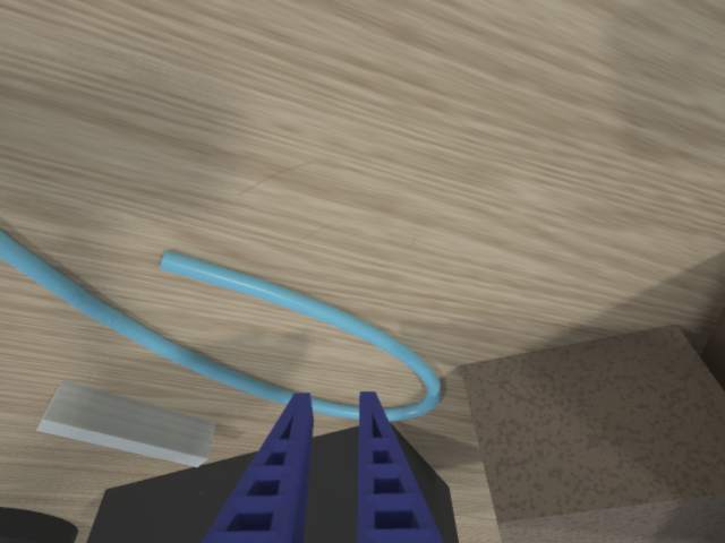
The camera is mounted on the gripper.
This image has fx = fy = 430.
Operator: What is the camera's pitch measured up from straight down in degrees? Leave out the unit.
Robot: 44
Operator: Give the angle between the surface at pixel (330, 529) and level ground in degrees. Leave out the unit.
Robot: 90
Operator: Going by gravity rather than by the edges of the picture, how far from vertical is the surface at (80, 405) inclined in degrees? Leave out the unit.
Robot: 0
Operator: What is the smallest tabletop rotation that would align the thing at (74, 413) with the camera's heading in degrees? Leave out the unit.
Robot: 48
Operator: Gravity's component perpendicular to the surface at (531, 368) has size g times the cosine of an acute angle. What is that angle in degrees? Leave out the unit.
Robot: 90
